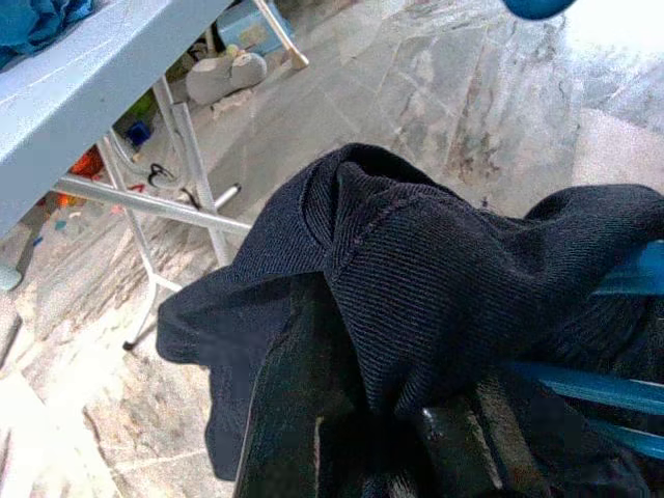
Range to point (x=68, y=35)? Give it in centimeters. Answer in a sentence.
From the viewpoint of this photo, point (x=68, y=35) is 49cm away.
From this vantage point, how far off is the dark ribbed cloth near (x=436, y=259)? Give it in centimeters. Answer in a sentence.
From the viewpoint of this photo, the dark ribbed cloth near (x=436, y=259) is 6cm away.
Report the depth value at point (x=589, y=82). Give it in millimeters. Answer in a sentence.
Point (x=589, y=82) is at a depth of 1141mm.
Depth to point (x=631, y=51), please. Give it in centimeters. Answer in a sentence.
In camera coordinates, point (x=631, y=51) has a depth of 116cm.
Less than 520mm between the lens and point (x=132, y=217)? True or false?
False
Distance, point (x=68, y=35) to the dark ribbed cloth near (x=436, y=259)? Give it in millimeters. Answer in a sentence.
Between point (x=68, y=35) and the dark ribbed cloth near (x=436, y=259), the distance is 599mm.
